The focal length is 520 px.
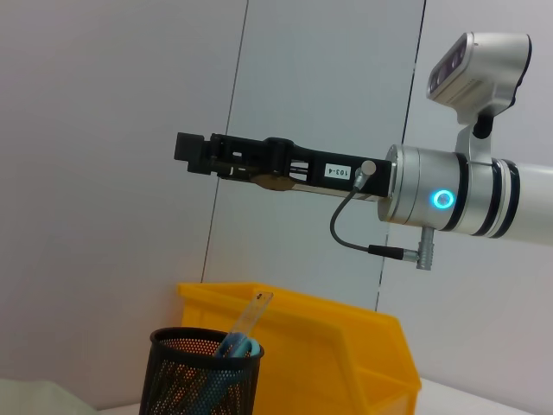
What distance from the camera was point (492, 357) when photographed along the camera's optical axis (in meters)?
0.785

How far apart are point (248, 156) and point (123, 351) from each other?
256mm

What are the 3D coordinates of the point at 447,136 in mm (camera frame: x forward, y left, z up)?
(861, -287, 120)

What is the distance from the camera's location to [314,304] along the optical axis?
1.959 feet

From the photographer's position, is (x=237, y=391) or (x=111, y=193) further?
(x=111, y=193)

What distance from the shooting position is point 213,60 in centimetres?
56.0

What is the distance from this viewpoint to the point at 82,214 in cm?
46.1

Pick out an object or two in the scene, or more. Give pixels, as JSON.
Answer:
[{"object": "clear ruler", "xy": [248, 317]}]

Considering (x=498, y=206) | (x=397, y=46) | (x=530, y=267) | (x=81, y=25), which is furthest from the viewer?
(x=397, y=46)

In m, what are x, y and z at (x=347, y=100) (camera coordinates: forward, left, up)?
(0.771, -0.112, 0.160)

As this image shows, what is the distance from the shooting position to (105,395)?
0.499 metres

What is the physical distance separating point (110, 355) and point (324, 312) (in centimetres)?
23.0

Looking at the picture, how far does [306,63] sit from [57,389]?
1.574 ft

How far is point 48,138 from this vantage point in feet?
1.411

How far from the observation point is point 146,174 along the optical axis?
508 mm

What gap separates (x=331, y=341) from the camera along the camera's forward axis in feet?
1.447

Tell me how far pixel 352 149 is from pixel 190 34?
0.343 meters

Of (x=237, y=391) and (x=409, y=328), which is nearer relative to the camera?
(x=237, y=391)
